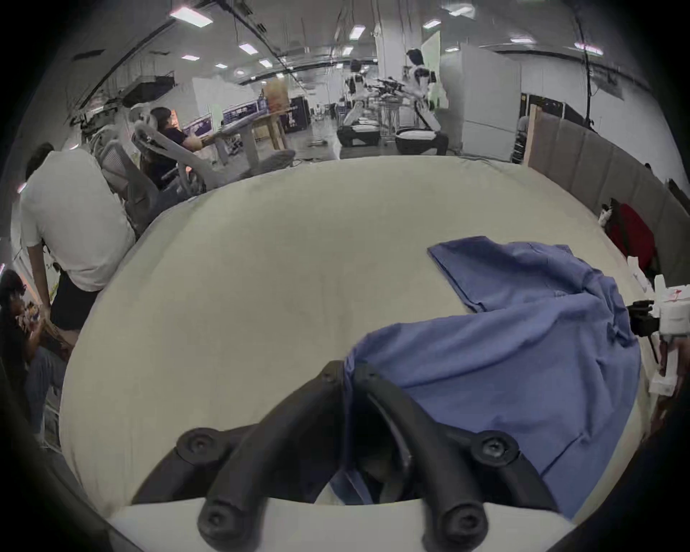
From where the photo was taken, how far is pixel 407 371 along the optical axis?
0.169 meters

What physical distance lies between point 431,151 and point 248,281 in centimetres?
285.4

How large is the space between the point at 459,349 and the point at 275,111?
69.69 inches

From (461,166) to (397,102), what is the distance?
2.927 m

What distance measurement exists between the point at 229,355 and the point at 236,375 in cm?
3.1

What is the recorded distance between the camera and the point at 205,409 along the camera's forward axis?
0.172 metres

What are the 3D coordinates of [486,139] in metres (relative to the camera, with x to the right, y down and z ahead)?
(2.031, -1.976, 2.035)

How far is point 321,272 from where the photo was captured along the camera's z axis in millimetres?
310

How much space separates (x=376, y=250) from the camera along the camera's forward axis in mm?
334

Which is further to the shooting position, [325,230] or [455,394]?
[325,230]

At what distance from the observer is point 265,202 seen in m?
0.534

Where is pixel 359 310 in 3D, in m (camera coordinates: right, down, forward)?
(0.017, 0.043, 0.256)

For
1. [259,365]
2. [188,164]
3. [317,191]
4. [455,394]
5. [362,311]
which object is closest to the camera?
[455,394]

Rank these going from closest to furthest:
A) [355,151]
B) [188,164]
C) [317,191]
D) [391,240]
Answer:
[391,240], [317,191], [188,164], [355,151]

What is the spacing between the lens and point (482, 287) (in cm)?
25.2

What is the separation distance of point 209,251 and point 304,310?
30.8 cm

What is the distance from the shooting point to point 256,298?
0.942ft

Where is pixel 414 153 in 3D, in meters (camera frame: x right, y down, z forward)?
(0.911, -1.637, 2.303)

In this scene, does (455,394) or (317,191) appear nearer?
(455,394)

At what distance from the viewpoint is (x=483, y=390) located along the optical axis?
146mm

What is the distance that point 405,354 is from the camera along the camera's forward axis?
7.21 inches

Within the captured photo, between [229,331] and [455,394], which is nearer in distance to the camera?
[455,394]

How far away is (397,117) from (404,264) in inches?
144.82
